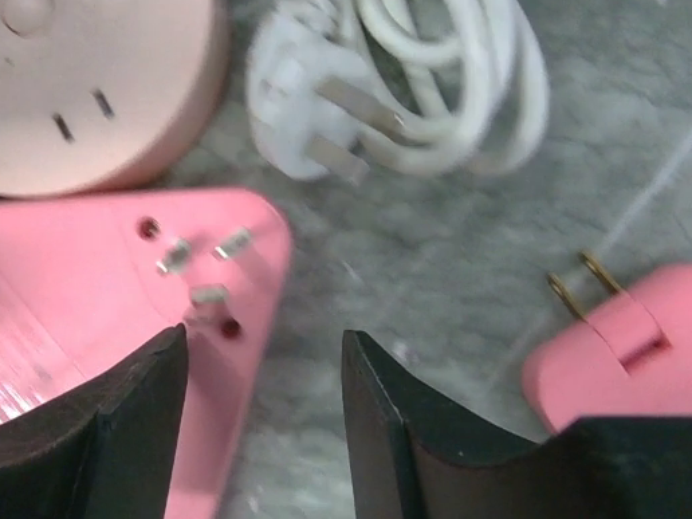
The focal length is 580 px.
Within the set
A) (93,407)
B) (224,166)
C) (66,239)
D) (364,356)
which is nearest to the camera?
(93,407)

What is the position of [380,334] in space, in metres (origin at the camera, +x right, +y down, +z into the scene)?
(0.010, 0.024, 0.183)

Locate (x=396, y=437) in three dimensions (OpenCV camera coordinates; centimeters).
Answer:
(0.7, 2.5, 8.2)

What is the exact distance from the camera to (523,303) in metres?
0.185

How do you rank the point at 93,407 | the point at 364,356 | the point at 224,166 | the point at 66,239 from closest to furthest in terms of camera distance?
the point at 93,407 → the point at 364,356 → the point at 66,239 → the point at 224,166

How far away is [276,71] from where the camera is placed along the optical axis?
0.460 ft

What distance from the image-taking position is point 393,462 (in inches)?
3.16

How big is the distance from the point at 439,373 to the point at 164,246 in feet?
0.305

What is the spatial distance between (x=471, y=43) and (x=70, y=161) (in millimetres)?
106

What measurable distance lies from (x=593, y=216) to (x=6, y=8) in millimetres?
178

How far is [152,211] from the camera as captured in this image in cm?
14.7

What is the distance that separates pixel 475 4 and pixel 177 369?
0.371ft

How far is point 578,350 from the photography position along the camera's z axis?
0.171m

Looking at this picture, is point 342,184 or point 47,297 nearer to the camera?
point 47,297

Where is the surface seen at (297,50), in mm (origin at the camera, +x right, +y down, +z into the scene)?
(-12, -52, 144)

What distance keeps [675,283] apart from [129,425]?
15.2 centimetres

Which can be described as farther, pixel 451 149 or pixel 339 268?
pixel 339 268

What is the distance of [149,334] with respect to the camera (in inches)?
5.82

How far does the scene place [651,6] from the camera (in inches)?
7.23

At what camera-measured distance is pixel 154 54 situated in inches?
5.87

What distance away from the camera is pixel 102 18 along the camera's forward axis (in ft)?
0.486

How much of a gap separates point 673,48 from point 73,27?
0.570 feet

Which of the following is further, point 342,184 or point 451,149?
point 342,184
